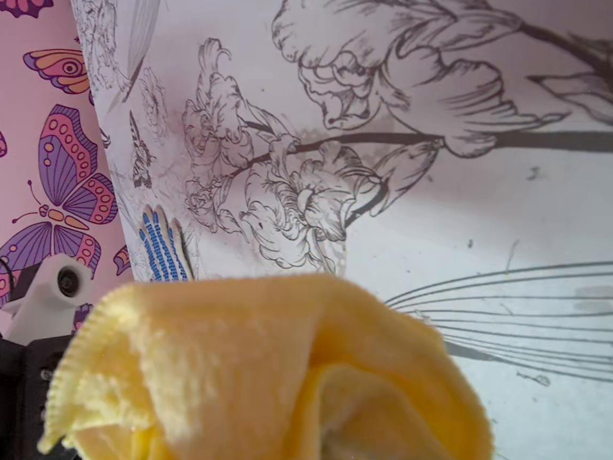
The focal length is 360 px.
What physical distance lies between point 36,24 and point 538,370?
619 millimetres

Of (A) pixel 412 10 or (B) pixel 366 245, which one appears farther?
(B) pixel 366 245

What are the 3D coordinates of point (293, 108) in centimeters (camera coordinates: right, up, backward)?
(-0.8, 5.9, -18.9)

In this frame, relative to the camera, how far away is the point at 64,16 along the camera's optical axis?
1.487 feet

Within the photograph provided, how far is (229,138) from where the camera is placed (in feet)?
0.772

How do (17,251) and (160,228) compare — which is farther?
(17,251)

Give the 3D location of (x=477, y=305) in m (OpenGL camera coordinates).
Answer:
(0.062, -0.026, -0.154)

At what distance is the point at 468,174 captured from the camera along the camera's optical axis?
0.464 ft

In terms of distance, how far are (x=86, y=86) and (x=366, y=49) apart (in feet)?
1.685

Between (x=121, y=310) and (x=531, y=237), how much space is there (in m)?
0.129

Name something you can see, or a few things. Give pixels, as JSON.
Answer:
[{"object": "cloth", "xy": [253, 397]}]

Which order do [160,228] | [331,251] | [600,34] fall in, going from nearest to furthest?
1. [600,34]
2. [331,251]
3. [160,228]

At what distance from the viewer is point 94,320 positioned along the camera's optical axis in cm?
5.7

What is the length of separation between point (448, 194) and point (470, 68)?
0.041 metres

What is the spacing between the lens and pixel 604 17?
108 millimetres

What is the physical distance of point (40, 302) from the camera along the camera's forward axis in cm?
21.8

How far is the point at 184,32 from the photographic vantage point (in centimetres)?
23.9

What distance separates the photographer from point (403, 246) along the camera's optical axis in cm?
16.8
